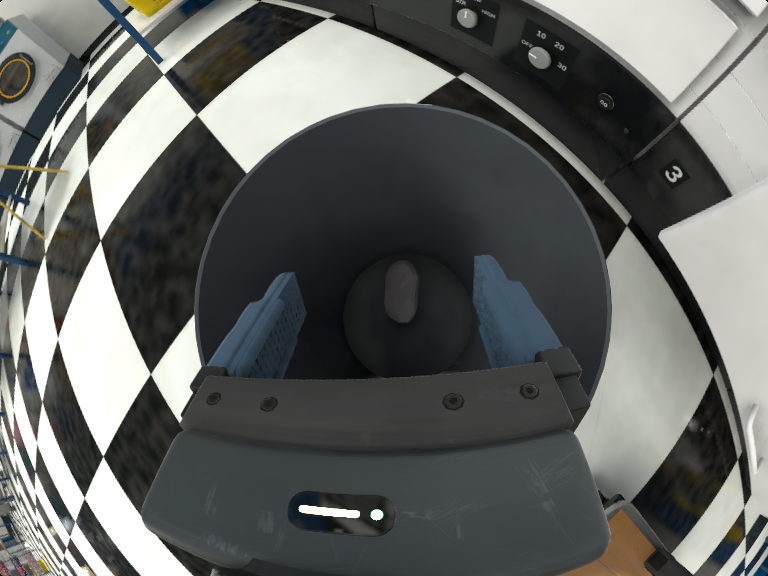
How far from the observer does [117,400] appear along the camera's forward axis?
1.681ft

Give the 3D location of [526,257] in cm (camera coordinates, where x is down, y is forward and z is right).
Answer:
(-2.8, 24.0, 13.0)

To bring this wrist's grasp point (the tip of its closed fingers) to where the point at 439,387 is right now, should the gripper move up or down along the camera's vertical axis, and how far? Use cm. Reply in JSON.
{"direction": "down", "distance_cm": 2.3}

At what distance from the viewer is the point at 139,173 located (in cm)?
60.0

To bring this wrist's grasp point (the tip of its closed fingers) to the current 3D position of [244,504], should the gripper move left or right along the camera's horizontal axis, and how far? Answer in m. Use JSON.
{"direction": "left", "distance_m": 0.027}

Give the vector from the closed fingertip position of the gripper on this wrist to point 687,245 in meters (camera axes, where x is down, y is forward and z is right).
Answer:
(-0.035, -0.008, 0.257)

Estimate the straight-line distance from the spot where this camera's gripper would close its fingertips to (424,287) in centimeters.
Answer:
32.1

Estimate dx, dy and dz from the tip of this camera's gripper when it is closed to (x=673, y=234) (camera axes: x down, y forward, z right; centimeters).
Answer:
(-4.5, 0.1, 24.8)

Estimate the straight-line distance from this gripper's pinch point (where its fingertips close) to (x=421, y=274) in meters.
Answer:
0.33

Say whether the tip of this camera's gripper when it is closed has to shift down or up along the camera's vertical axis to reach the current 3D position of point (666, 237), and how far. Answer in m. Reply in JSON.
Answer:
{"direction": "up", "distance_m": 0.044}

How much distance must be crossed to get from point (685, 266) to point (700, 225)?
2.11 inches

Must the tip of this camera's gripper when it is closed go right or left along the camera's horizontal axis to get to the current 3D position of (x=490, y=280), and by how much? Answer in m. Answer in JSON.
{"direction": "right", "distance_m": 0.046}

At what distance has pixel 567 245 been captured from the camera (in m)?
0.18

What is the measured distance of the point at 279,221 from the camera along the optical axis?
232 mm

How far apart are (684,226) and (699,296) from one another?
8.1cm

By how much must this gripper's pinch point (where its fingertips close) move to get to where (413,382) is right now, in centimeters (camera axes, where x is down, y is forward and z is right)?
(2.3, -8.9, 0.6)

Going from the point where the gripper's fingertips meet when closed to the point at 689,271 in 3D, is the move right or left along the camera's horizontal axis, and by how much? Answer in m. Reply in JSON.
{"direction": "right", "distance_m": 0.277}

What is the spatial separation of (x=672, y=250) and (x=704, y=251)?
1.42 inches

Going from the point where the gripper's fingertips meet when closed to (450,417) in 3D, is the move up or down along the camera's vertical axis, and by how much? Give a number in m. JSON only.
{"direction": "down", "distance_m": 0.028}

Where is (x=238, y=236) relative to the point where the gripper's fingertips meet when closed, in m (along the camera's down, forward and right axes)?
(-0.038, 0.042, -0.110)
